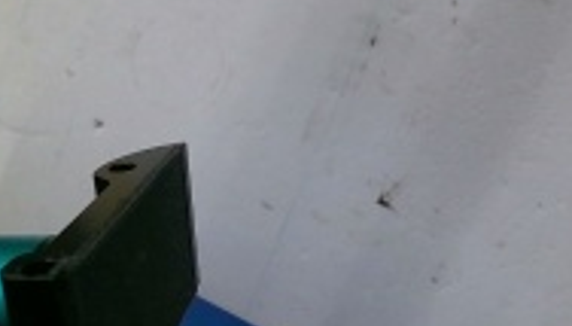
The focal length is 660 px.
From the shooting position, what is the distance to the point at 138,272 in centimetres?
9.0

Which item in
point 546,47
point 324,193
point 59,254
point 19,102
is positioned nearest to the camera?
point 59,254

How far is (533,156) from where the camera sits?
0.285 meters

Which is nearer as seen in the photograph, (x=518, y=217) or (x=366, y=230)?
(x=518, y=217)

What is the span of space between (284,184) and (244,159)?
0.024 meters

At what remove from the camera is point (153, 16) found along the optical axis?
34.8cm

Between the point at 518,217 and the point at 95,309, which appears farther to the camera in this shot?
the point at 518,217

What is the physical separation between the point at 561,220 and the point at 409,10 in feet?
0.392

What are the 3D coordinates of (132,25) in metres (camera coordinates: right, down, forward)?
(-0.077, -0.070, 0.352)

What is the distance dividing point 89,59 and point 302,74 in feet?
0.381

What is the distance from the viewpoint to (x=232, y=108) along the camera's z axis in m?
0.332

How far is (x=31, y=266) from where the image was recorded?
7.6cm

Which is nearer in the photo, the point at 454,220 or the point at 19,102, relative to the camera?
the point at 454,220

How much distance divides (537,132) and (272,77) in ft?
0.422

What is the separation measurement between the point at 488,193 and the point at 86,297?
24.3 centimetres

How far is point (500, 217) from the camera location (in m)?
0.289

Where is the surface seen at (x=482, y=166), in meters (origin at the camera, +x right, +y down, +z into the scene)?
(0.090, 0.001, 0.292)

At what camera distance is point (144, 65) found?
349mm

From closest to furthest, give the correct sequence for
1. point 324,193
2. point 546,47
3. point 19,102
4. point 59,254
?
point 59,254 < point 546,47 < point 324,193 < point 19,102

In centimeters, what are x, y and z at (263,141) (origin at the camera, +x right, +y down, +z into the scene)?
(-1.0, -1.0, 32.6)

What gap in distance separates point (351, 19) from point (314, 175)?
76mm

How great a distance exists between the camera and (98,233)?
8.0 cm

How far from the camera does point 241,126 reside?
33.0 cm
